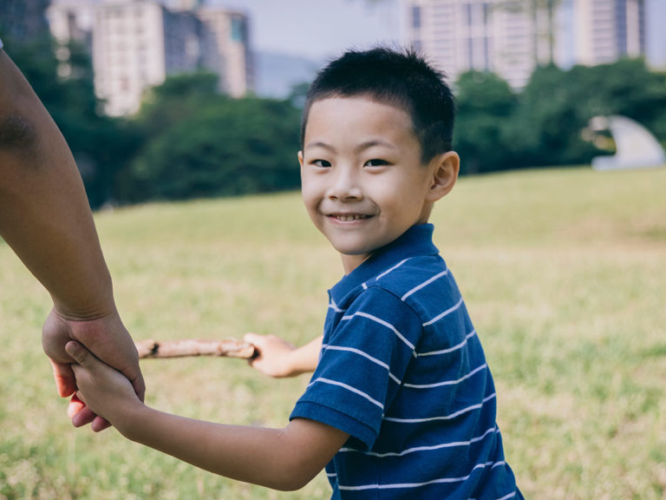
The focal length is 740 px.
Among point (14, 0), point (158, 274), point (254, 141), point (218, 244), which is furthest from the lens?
point (14, 0)

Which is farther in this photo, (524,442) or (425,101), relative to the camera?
(524,442)

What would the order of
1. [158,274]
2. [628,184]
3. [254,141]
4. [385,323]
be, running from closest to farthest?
[385,323] → [158,274] → [628,184] → [254,141]

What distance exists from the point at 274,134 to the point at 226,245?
24866mm

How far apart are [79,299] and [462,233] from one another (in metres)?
11.3

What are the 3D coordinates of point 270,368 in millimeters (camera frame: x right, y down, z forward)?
(-142, 268, 1675)

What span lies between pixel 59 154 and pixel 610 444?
2638mm

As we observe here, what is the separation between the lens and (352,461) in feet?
4.06

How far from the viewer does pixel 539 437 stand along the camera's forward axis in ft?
10.1

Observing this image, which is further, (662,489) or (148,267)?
(148,267)

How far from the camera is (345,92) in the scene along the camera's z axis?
49.7 inches

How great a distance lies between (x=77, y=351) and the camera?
119 centimetres

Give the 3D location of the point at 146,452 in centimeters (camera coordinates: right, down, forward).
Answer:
(-74, 81, 295)

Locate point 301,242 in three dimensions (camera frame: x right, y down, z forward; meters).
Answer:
(-0.48, -0.11, 11.16)

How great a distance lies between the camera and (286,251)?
9.60 metres

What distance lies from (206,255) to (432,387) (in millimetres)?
7862

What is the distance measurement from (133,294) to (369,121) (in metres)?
5.29

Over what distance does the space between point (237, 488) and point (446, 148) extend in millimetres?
1793

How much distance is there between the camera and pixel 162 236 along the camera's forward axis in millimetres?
12558

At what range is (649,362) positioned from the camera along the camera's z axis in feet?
13.4

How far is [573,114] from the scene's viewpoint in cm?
3386

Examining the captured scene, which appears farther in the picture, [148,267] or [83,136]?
[83,136]

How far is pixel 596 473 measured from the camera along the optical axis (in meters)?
2.76
